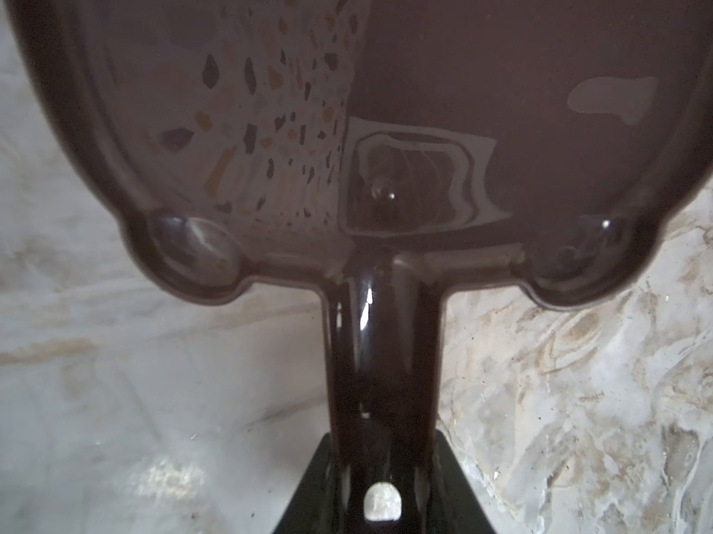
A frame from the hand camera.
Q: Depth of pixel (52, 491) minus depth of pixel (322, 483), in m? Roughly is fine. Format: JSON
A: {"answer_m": 0.03}
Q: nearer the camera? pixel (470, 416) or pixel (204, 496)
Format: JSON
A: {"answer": "pixel (204, 496)"}
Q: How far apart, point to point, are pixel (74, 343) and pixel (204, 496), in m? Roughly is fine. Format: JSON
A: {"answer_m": 0.07}
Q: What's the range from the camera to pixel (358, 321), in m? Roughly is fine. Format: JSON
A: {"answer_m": 0.06}
